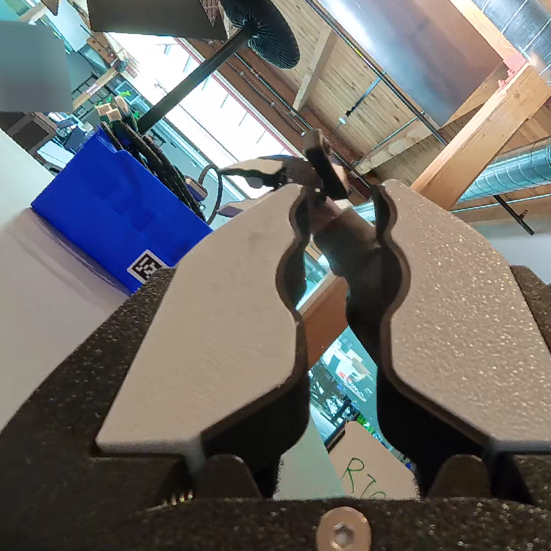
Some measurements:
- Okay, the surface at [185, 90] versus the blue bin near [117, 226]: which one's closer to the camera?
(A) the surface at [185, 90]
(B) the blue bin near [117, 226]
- (B) the blue bin near [117, 226]
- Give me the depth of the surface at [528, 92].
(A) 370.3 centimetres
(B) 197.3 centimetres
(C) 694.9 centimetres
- (B) 197.3 centimetres
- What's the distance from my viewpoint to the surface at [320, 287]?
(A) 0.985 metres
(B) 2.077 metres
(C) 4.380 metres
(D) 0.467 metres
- (B) 2.077 metres
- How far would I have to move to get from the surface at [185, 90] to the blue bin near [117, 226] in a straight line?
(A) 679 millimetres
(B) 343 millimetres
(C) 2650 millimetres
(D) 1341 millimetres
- (D) 1341 millimetres
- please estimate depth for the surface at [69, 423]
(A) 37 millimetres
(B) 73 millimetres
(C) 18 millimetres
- (B) 73 millimetres
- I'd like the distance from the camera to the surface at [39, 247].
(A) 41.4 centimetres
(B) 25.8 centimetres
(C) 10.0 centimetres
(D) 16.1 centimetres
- (A) 41.4 centimetres
